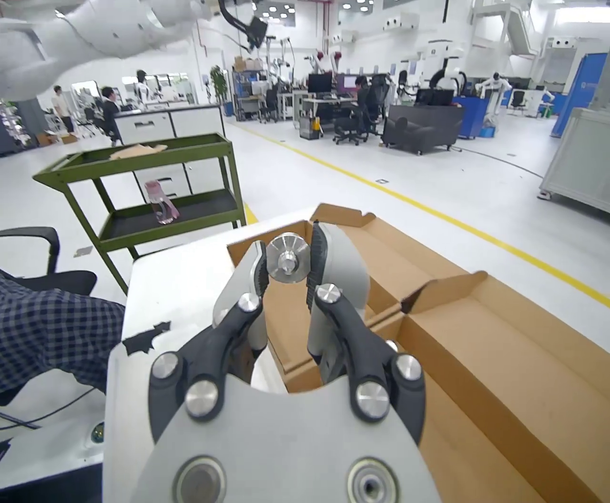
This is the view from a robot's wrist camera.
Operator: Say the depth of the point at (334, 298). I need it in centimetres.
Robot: 8.8cm
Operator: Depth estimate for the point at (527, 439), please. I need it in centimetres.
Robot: 21.2cm
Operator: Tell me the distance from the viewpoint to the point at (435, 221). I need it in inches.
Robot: 66.5in
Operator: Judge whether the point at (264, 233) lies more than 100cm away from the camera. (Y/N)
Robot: N
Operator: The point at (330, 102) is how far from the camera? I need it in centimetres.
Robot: 387.4cm
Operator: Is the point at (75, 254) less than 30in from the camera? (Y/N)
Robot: N
